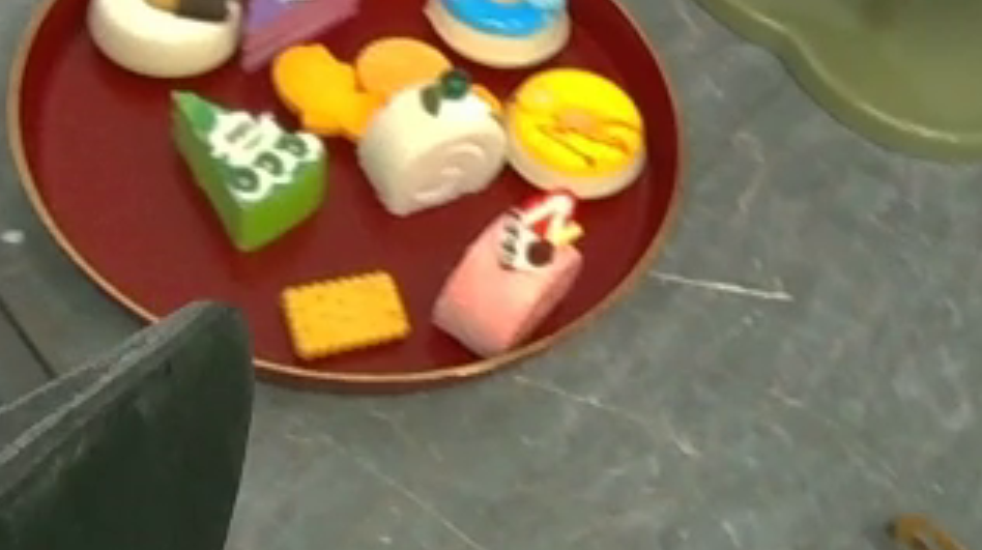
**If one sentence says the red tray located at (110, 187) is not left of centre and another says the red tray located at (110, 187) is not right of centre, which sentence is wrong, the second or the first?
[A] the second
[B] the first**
B

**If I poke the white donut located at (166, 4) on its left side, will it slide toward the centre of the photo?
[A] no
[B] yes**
B

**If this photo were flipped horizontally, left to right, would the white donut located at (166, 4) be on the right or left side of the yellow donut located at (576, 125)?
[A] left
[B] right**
B

